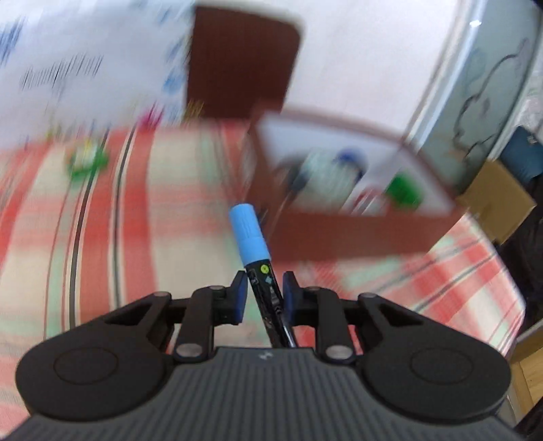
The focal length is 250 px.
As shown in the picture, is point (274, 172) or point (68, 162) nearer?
point (274, 172)

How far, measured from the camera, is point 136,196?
29.5 centimetres

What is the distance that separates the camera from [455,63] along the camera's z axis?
0.498 meters

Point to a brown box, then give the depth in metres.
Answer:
(356, 234), 0.244 metres

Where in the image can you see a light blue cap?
[249, 234]

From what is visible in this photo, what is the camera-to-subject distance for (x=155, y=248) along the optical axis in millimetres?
254

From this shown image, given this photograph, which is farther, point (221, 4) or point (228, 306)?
point (221, 4)

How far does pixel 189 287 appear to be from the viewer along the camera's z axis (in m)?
0.235

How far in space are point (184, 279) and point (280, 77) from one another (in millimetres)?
410

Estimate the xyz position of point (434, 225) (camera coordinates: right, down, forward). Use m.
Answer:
(0.218, 0.009, 0.270)

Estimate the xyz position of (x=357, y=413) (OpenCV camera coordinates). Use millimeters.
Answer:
(19, 40, 38)

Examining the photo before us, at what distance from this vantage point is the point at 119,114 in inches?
14.92

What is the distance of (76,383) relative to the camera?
3.8cm

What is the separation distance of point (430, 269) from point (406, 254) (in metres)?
0.060

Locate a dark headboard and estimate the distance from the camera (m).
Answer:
(241, 67), 0.405 m

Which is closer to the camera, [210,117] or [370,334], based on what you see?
[370,334]

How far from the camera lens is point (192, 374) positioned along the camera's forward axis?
51mm

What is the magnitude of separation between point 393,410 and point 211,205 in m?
0.301

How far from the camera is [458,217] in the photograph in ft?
0.903

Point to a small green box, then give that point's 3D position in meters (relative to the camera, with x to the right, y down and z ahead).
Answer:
(86, 161), at (-0.251, -0.081, 0.290)

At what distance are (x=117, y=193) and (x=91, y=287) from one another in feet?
0.446
